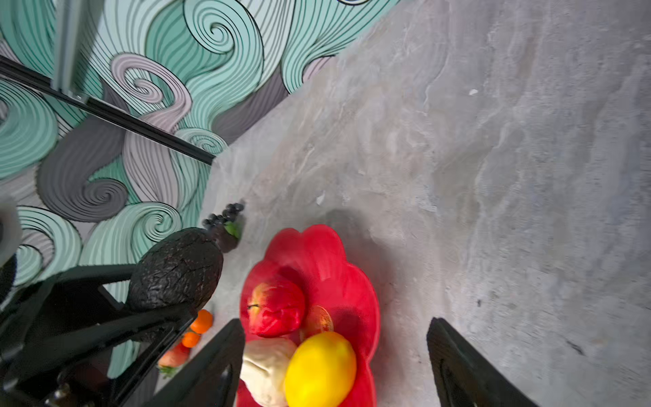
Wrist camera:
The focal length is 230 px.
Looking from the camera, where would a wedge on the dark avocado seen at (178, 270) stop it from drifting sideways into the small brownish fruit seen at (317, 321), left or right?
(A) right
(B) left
A
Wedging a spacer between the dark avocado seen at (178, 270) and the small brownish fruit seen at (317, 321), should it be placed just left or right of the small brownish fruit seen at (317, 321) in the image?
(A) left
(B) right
A
